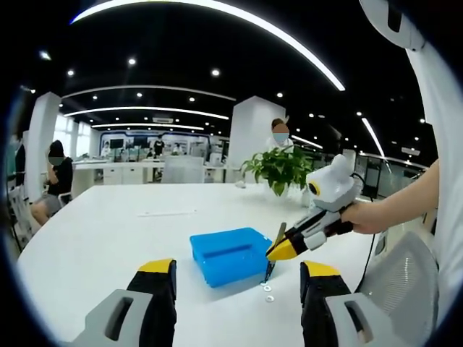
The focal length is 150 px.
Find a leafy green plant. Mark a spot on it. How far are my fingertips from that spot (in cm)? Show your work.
Where the fingertips would meet: pixel (244, 260), depth ≈ 11.6 cm
Leafy green plant: pixel (282, 168), depth ≈ 70.6 cm
Forward = object depth − fingertip depth = 70.6 − 11.6 = 59.0 cm
Right of the fingertips ≈ 19.8 cm
Down from the fingertips ≈ -15.7 cm
Total distance = √(forward² + right² + down²) = √(59.0² + 19.8² + (-15.7)²) = 64.2 cm
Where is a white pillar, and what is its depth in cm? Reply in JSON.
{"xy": [255, 113], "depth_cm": 312.4}
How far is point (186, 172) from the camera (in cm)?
160.1
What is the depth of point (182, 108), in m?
4.117
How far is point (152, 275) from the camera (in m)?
0.073
